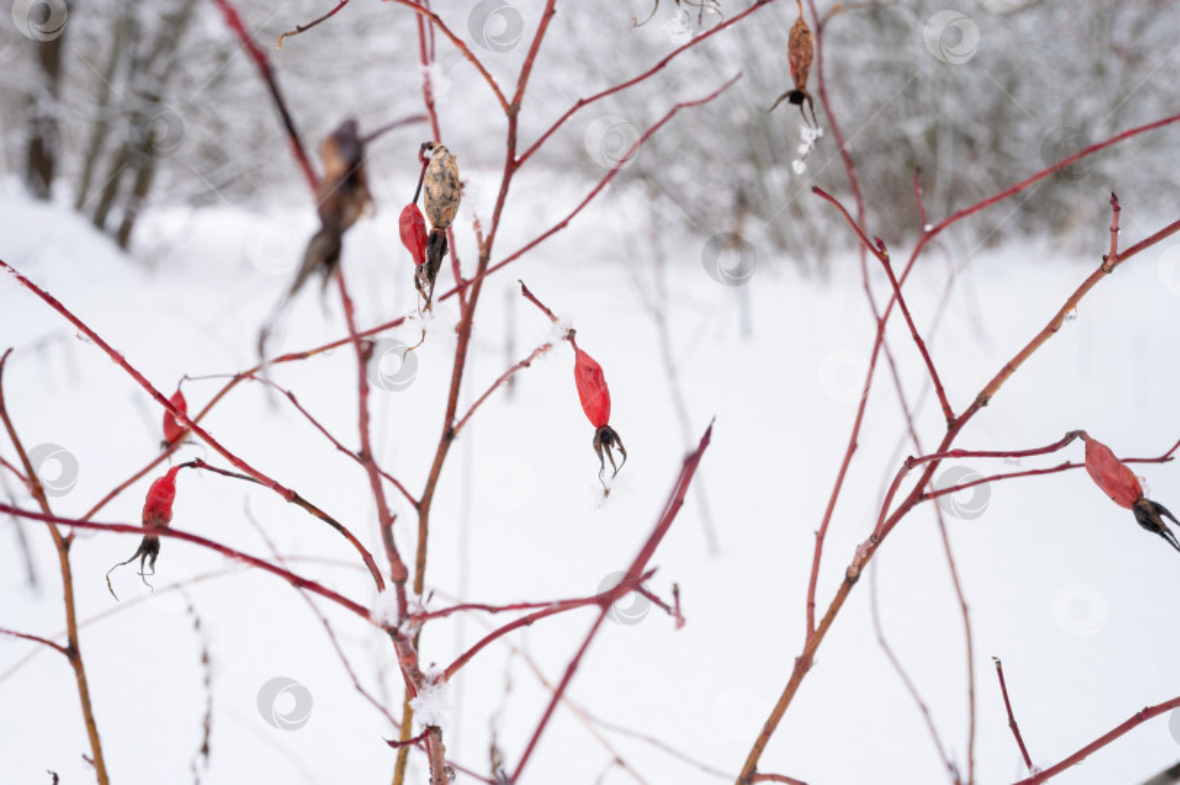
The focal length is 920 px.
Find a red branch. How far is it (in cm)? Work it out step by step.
Position in the image: (1010, 714)
Edges: (994, 657), (1030, 771)
Apparent size = √((1030 − 994)² + (771 − 657)²) = 120 px
Actual size ≈ 3.2 cm
Distance from the camera = focal length × actual size ÷ apparent size = 920 × 3.2 ÷ 120 = 24.5 cm
